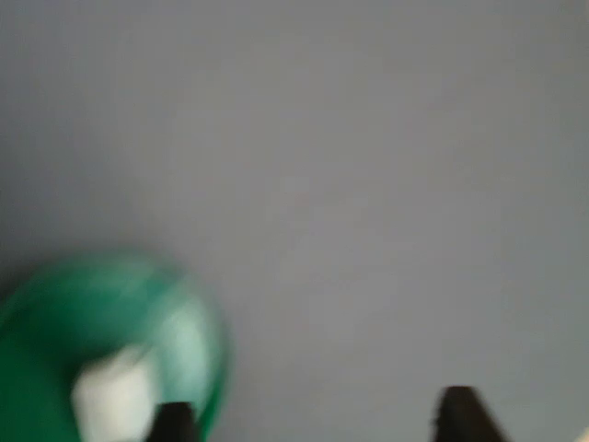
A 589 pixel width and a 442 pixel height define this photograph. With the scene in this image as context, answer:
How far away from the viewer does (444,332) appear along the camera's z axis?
259mm

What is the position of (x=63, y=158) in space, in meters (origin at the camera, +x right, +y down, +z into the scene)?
(-0.076, -0.021, 0.185)

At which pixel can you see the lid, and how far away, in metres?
(84, 312), 0.195 metres

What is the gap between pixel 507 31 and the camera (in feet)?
0.766

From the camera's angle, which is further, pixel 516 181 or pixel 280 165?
pixel 516 181

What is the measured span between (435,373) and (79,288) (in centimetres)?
16.2

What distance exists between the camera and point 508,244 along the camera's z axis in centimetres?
26.2

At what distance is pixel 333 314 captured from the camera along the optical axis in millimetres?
236

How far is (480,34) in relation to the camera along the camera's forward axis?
229 millimetres

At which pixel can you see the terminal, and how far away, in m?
(116,395), 0.190 m

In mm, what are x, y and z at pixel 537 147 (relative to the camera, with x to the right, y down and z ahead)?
(109, -34, 255)

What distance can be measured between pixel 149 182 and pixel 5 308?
6.2cm

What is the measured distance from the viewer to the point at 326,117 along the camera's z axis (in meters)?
0.214

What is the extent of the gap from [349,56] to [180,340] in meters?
0.124

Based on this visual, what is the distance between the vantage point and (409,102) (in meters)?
0.226

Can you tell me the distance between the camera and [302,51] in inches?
8.04

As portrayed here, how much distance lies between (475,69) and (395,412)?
0.154m

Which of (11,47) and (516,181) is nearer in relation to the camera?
(11,47)

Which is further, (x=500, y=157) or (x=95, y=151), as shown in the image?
(x=500, y=157)
